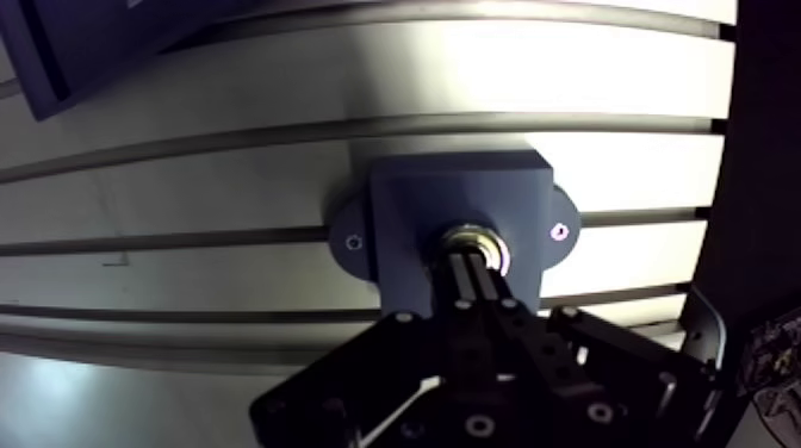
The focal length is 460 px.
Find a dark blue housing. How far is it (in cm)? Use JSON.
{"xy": [459, 197], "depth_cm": 18.1}
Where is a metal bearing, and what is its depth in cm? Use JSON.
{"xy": [495, 248], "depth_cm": 18.2}
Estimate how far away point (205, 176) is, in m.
0.204
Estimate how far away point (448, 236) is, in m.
0.183
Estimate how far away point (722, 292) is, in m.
1.349
